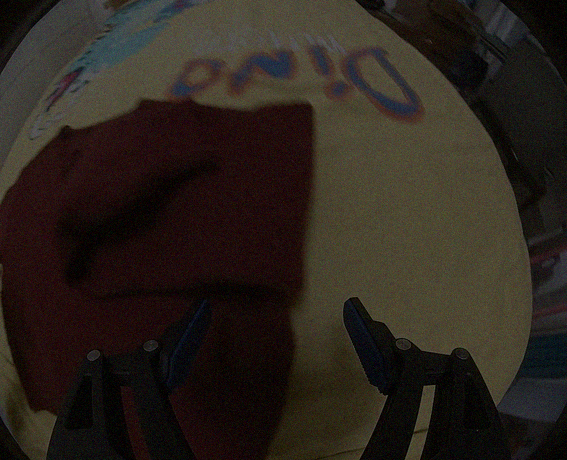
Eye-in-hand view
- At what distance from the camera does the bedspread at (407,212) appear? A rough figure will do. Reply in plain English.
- That's 7 inches.
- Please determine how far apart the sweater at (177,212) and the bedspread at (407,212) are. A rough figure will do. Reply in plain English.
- Estimated: 8 inches.
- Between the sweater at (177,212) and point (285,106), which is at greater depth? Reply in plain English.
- Point (285,106) is the more distant one.
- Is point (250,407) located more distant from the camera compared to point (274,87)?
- no
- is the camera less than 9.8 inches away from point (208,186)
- yes
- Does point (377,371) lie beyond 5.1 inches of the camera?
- no
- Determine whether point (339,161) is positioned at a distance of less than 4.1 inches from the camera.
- no
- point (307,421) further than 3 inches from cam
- yes
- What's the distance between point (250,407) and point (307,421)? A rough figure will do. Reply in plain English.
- Approximately 2 inches.
